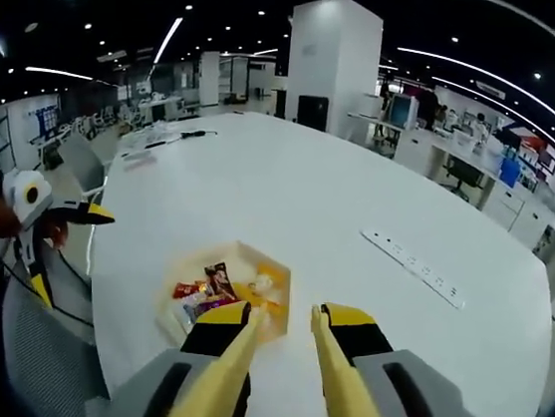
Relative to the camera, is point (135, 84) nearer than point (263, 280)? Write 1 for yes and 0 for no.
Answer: 0
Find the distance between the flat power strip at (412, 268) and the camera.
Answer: Approximately 36.2 cm
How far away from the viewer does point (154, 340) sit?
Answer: Approximately 22.7 cm
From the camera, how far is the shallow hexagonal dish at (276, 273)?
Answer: Approximately 32.6 cm
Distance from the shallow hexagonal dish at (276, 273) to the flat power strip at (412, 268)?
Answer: Approximately 28.5 cm
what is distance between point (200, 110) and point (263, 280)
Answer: Approximately 654.4 cm
